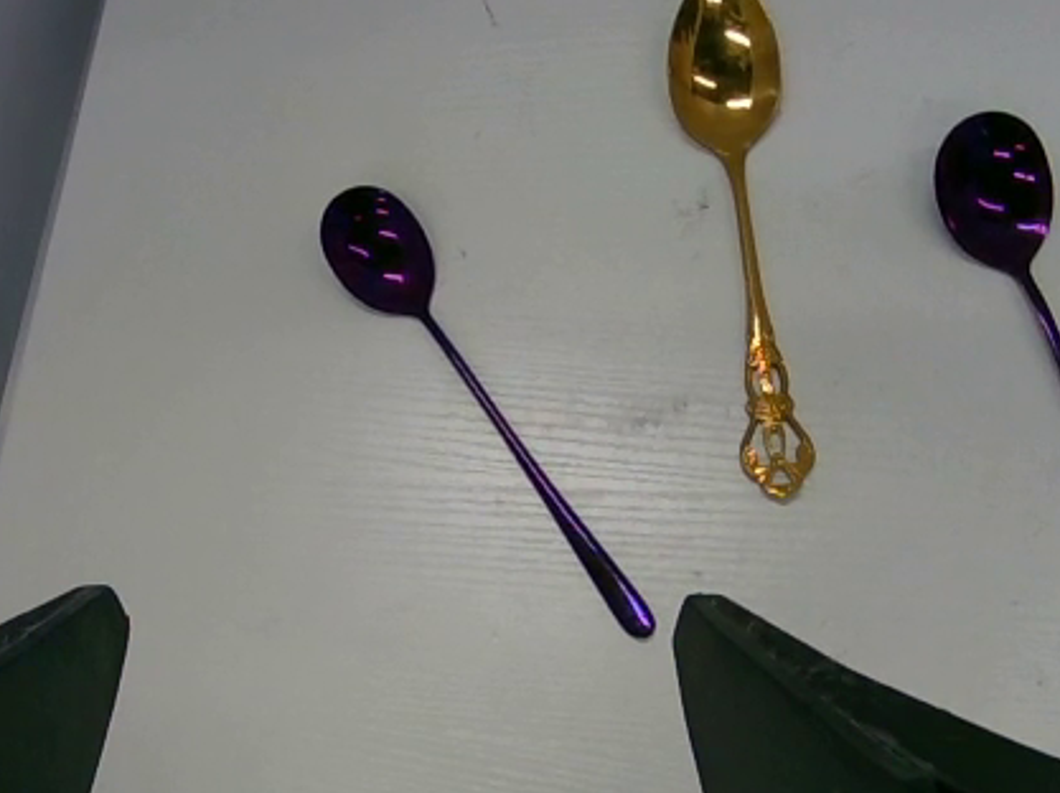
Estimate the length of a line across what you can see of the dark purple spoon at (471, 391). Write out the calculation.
Physical size: about 20.4 cm
Edges: (340, 194), (635, 636)
Size in the image = sqrt((635 - 340)^2 + (636 - 194)^2) = 531 px
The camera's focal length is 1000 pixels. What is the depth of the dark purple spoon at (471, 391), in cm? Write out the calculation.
Depth = focal length * physical size / size in the image = 1000 * 20.4 / 531 = 38.4 cm
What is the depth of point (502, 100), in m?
0.41
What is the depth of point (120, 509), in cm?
40.8
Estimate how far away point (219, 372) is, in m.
0.41
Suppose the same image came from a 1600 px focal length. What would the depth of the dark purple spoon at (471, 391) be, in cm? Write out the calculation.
Depth = focal length * physical size / size in the image = 1600 * 20.4 / 531 = 61.5 cm
